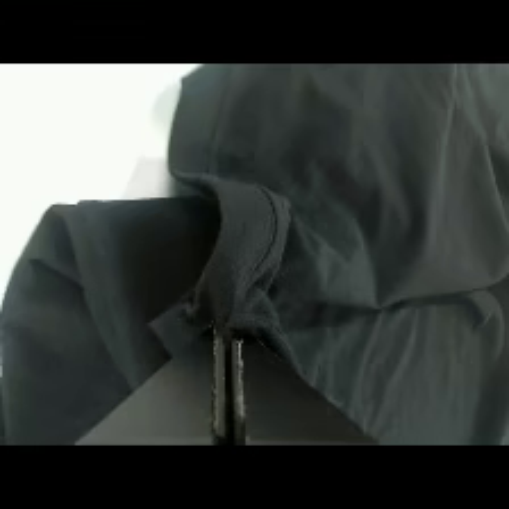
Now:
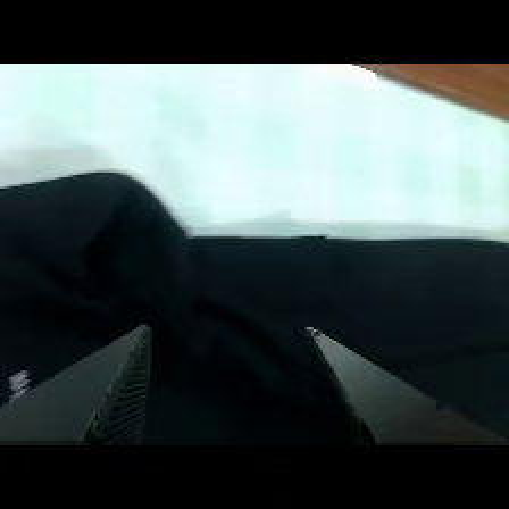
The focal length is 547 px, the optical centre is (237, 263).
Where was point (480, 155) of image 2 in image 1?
out of view
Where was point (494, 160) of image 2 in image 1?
out of view
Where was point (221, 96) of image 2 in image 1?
out of view
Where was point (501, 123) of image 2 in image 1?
out of view
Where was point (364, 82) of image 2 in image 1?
out of view
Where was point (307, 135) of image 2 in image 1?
out of view
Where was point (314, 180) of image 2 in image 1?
out of view
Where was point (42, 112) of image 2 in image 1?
out of view
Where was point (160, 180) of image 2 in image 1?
out of view
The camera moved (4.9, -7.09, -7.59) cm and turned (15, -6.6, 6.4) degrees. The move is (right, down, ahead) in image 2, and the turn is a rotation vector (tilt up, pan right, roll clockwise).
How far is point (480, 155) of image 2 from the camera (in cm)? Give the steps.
In image 1: out of view, so can't triangulate
Depth: about 52.1 cm
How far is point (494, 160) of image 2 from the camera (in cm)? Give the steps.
In image 1: out of view, so can't triangulate
Depth: about 53.2 cm
